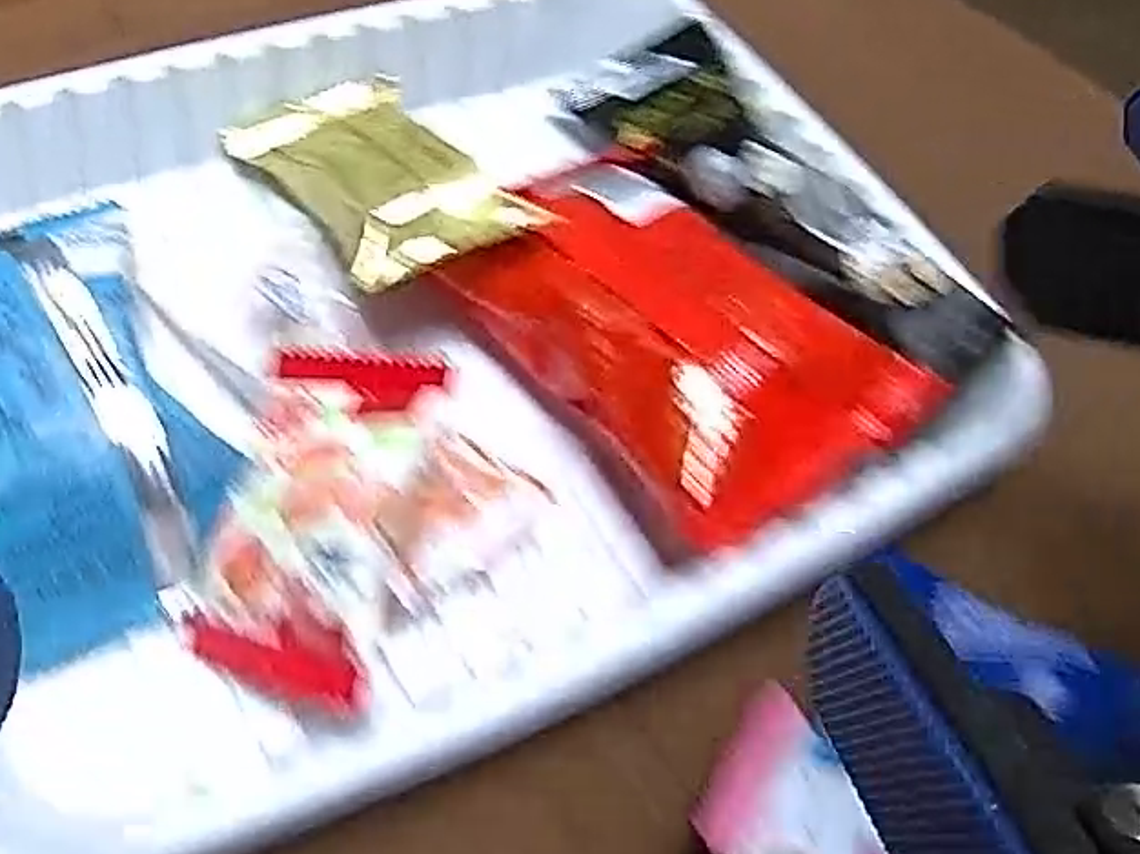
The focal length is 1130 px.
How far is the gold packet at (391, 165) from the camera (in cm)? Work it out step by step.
Physical size: about 4.1 cm
Opposite edges: (321, 234), (431, 127)
Apparent size = sqrt((431 - 321)^2 + (234 - 127)^2) = 153 px
Distance = focal length * physical size / apparent size = 1130 * 4.1 / 153 = 30.3 cm
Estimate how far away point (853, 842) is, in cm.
18.5
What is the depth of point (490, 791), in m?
0.208
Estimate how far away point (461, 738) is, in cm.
18.7
